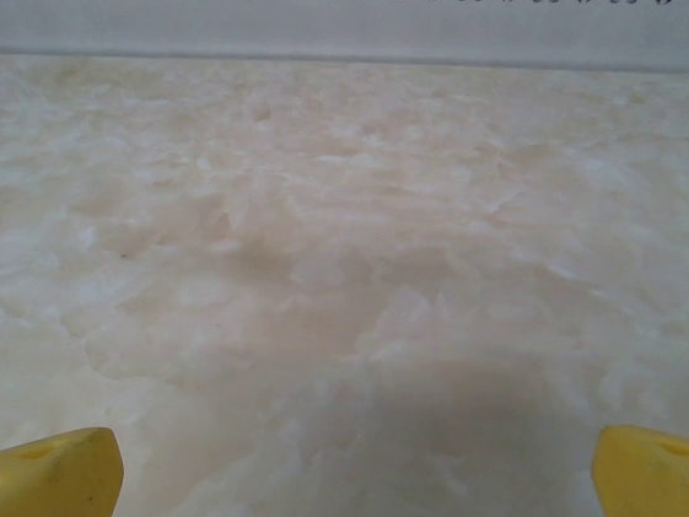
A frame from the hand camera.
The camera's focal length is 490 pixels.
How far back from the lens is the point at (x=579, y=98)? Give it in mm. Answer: approximately 359 mm
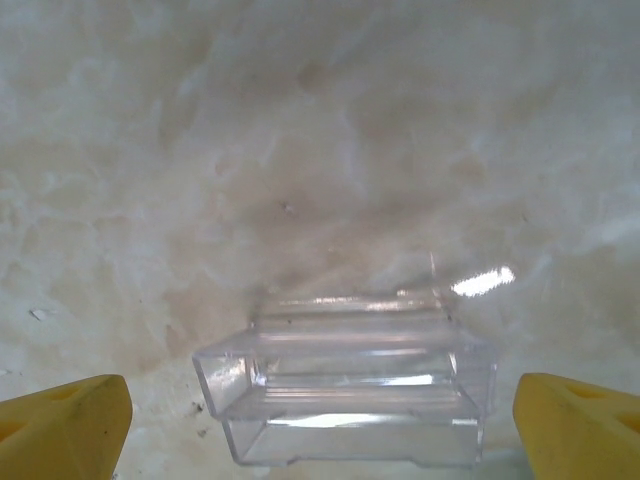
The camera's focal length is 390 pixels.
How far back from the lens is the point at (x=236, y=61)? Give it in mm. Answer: approximately 169 mm
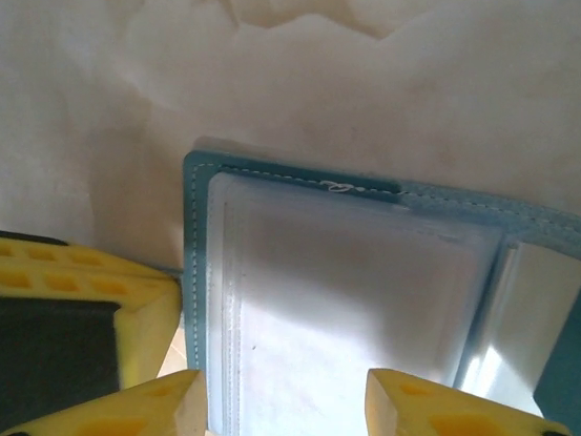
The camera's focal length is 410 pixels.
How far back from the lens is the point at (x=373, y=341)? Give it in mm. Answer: approximately 106 mm
